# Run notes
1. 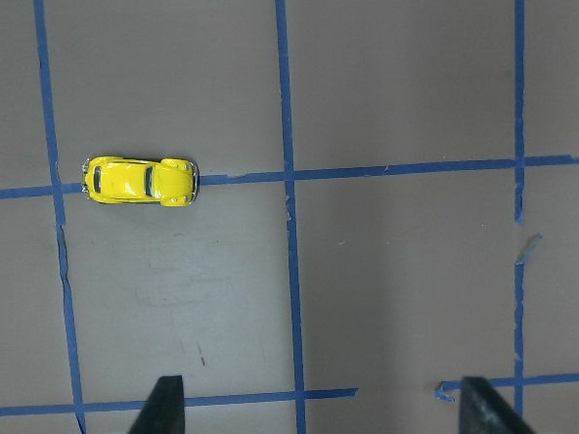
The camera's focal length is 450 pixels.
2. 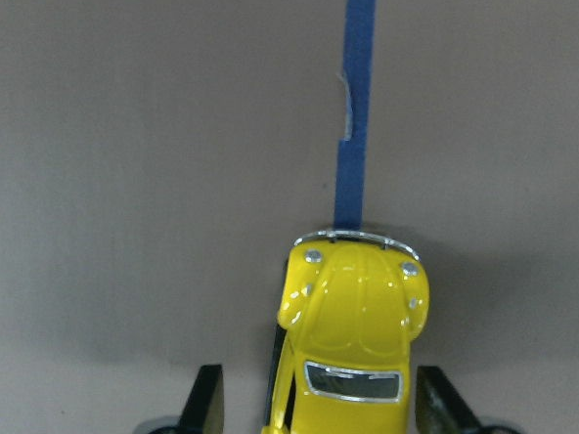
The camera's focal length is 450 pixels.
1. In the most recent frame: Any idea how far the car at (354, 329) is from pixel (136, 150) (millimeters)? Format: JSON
{"estimate_mm": 94}
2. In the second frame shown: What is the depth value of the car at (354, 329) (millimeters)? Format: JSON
{"estimate_mm": 139}
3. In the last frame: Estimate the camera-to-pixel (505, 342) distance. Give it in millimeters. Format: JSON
{"estimate_mm": 173}
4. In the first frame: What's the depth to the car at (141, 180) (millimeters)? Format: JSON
{"estimate_mm": 437}
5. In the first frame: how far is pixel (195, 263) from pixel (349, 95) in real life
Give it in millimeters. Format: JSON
{"estimate_mm": 239}
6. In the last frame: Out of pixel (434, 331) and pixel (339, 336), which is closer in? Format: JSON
{"estimate": "pixel (339, 336)"}
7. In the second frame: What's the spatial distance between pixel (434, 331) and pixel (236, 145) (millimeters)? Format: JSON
{"estimate_mm": 101}
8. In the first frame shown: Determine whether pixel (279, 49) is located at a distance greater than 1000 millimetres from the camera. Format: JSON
{"estimate": false}
